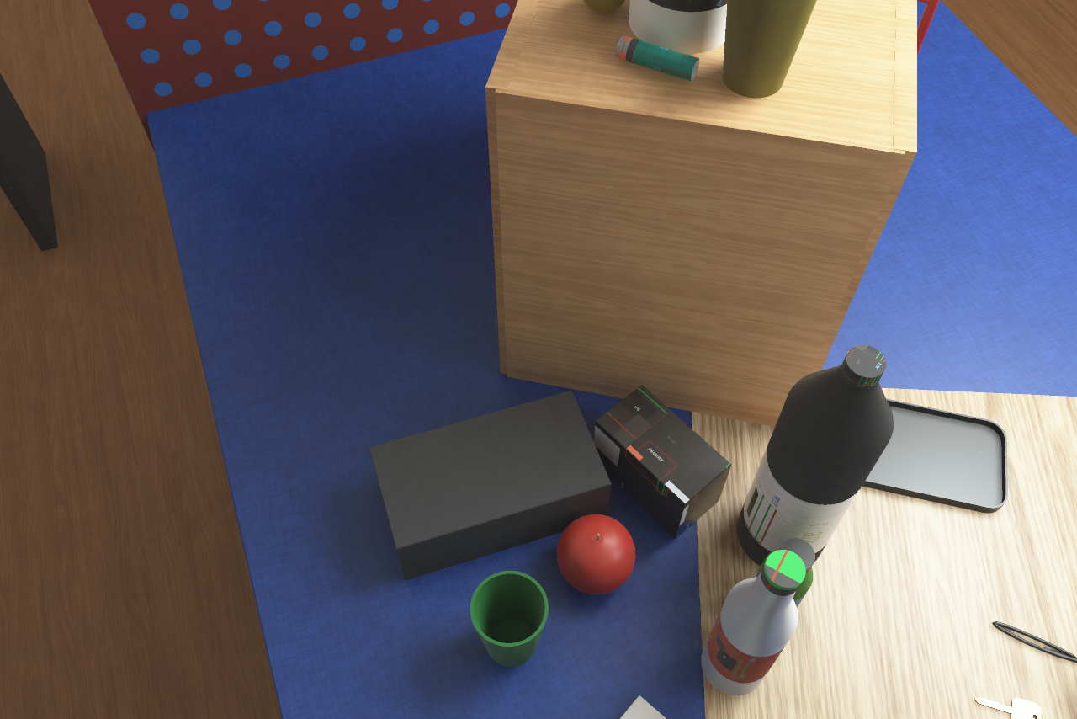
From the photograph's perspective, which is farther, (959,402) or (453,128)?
(453,128)

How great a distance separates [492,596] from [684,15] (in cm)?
52.7

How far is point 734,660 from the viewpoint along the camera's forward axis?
2.707 ft

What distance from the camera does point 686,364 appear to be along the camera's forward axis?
1000 millimetres

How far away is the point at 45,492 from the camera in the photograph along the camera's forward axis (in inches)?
73.49

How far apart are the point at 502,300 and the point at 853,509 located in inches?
16.63

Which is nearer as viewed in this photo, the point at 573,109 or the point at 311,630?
the point at 573,109

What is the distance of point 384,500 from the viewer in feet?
3.028

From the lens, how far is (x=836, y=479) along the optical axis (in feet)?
2.614

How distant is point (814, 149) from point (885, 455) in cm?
42.9

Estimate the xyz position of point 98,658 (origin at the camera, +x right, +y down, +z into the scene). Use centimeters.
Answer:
(-76.6, 52.1, 168.7)

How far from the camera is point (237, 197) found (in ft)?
4.108

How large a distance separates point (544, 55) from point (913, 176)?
694mm

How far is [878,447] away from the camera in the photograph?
774mm

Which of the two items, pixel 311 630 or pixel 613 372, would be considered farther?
pixel 613 372

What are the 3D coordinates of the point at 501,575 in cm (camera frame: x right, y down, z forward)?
(-3.4, 19.3, 86.8)

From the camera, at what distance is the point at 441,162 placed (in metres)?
1.289

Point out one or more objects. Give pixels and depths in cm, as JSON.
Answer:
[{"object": "box", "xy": [660, 460], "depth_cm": 94.3}, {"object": "bottle", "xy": [754, 625], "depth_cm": 77.1}]
